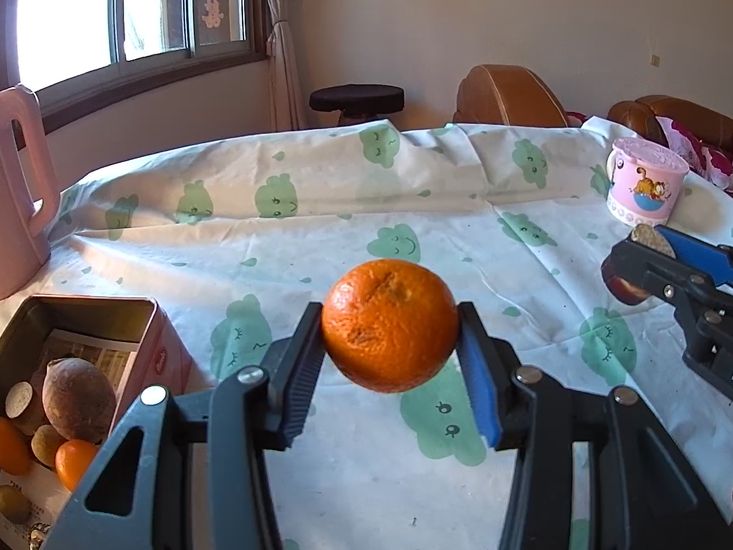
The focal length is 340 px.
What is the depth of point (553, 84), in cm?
211.4
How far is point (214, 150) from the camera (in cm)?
33.5
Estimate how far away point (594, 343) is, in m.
0.181
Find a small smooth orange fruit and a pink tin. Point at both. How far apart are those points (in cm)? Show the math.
Small smooth orange fruit: pixel (388, 321), depth ≈ 9.4 cm
Pink tin: pixel (646, 175), depth ≈ 27.9 cm
Offset in the image plane ≈ 28.3 cm
Depth offset = 27.9 − 9.4 = 18.5 cm
Distance = √(offset in the image plane² + depth offset²) = √(28.3² + 18.5²) = 33.8 cm
